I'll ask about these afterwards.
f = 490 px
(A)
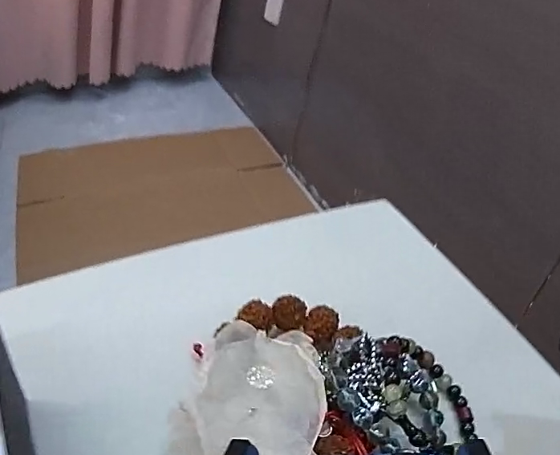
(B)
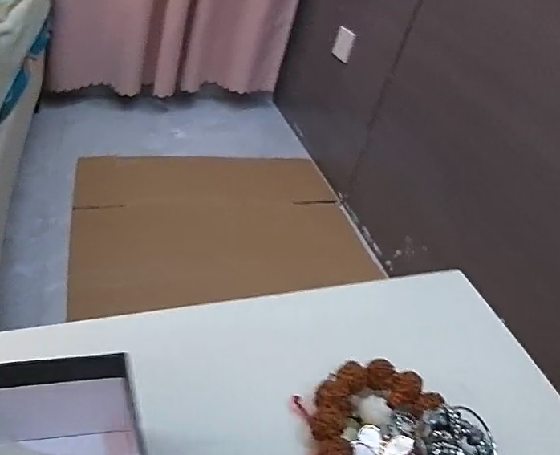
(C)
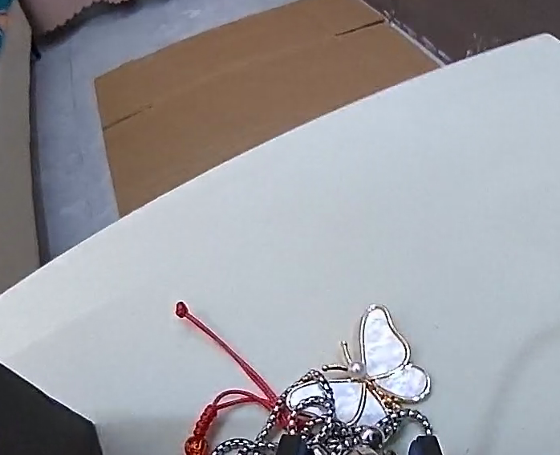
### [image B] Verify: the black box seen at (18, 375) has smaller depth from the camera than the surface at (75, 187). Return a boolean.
True

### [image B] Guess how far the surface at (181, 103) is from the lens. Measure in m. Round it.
Somewhere near 1.66 m.

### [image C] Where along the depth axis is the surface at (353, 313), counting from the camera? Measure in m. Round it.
It's 0.15 m away.

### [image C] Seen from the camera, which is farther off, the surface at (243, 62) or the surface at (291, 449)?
The surface at (243, 62), I'd say.

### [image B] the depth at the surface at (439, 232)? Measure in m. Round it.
0.94 m, roughly.

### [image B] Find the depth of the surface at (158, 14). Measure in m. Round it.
Roughly 1.39 m.

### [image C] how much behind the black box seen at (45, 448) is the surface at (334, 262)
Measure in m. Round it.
Close to 0.06 m.

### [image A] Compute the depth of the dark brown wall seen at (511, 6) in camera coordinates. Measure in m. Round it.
Its depth is about 0.62 m.

